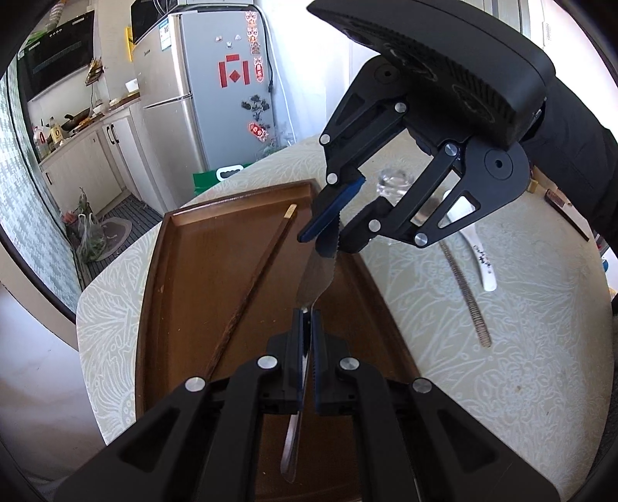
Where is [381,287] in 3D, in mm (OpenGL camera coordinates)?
(60, -25, -186)

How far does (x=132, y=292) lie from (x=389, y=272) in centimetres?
24.9

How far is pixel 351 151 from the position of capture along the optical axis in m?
0.131

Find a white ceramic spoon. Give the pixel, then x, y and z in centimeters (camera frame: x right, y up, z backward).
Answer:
(481, 258), at (16.7, -0.3, -18.3)

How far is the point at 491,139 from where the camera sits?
0.073 meters

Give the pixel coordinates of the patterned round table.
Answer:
(502,347)

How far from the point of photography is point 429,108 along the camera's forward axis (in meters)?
0.097

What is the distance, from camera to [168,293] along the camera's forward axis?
6.88 inches

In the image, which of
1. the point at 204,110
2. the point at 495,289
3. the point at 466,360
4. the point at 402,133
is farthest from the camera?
the point at 204,110

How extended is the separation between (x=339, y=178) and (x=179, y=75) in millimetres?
704

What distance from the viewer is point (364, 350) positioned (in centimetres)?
14.2

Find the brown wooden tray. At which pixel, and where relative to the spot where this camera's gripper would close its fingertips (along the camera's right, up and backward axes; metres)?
(185, 293), offset (-0.101, 0.004, -0.046)

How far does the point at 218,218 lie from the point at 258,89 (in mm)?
767

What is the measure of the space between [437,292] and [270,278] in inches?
5.50

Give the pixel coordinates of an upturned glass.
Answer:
[393, 185]

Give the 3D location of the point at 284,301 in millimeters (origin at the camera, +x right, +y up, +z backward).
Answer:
(-17, -33, -172)

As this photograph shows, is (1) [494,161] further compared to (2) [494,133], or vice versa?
(1) [494,161]

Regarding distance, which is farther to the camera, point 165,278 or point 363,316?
point 165,278

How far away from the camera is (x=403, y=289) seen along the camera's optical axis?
18.2cm

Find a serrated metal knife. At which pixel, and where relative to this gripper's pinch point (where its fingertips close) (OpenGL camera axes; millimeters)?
(315,278), offset (5, 22, -5)

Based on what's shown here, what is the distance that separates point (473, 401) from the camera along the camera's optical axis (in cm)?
11.2

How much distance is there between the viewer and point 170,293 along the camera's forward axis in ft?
0.575
